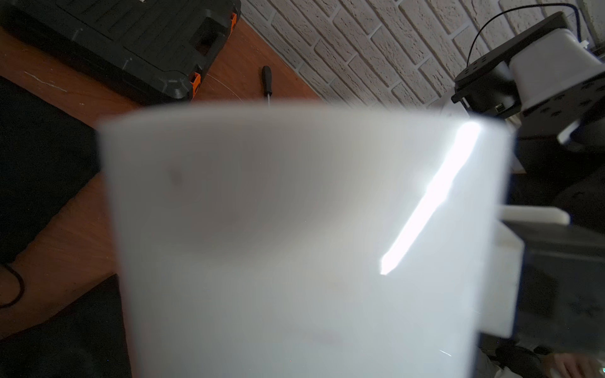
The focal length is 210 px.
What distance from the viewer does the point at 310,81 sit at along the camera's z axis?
2.458 ft

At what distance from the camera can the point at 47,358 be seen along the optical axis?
0.717 feet

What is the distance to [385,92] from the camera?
70.0cm

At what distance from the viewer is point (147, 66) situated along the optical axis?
13.91 inches

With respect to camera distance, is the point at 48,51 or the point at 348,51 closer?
the point at 48,51

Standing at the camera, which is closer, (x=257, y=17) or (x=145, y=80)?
(x=145, y=80)

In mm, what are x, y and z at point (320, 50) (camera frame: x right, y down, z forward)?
(71, -425, 666)

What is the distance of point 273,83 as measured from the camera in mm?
606

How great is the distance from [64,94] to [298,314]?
505 mm

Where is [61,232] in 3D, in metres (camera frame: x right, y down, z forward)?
(-0.332, 0.049, 0.298)

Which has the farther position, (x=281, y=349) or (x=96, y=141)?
(x=96, y=141)

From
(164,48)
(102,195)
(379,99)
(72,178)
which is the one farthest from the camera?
(379,99)

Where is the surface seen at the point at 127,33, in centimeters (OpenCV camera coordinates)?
(-28.0, -25.0, 34.9)

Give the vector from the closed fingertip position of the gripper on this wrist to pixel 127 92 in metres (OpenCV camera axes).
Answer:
(-0.301, -0.222, 0.280)

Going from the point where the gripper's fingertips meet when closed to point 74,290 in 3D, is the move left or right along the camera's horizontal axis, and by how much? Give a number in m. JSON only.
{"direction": "left", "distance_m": 0.306}

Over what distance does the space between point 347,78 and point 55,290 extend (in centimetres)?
80.4

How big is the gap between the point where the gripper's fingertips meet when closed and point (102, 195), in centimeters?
39.2

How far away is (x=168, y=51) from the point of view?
378mm

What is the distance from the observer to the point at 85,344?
0.24 meters

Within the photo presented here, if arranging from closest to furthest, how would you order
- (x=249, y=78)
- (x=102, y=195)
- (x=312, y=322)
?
(x=312, y=322) → (x=102, y=195) → (x=249, y=78)

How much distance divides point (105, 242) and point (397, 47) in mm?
784

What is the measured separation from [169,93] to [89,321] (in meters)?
0.33

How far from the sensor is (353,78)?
27.47 inches

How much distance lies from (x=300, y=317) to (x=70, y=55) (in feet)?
1.67

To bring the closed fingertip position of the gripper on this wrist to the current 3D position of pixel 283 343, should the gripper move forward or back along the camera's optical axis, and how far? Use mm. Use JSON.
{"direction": "back", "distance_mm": 35}

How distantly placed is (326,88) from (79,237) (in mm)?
736

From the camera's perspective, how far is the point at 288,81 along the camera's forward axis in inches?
25.40
